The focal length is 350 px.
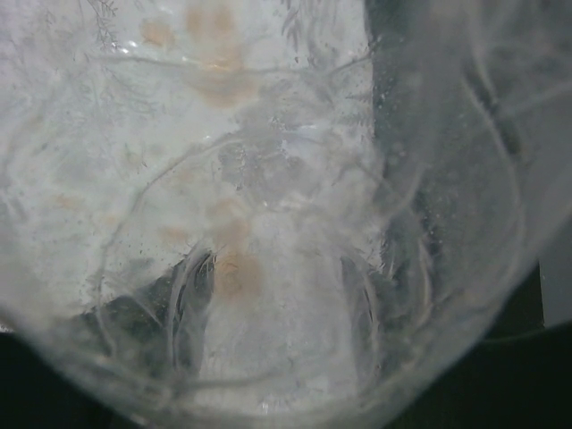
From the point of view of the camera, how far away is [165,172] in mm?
253

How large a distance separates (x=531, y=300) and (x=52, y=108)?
1.281 ft

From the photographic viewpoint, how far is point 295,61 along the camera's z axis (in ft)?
0.819

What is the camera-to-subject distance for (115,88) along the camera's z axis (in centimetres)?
24.5

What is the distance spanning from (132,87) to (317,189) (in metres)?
0.150

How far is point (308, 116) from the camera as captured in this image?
245 mm

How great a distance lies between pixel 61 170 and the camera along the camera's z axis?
25.5cm

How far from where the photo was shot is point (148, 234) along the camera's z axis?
0.866ft

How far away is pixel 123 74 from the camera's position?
24.5cm

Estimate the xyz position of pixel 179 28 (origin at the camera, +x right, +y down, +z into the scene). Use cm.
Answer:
(-7.1, -13.4, 24.6)

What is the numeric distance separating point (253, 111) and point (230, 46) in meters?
0.051

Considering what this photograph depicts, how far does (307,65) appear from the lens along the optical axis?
0.249 meters

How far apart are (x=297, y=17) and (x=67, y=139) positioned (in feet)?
0.617

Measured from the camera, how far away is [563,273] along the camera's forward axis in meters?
0.279

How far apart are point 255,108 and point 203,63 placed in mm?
49

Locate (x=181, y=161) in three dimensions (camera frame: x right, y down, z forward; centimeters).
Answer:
(-6.9, -4.0, 25.1)

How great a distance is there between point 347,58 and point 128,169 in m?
0.177

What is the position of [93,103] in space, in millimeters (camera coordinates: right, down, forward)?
(-131, -81, 246)
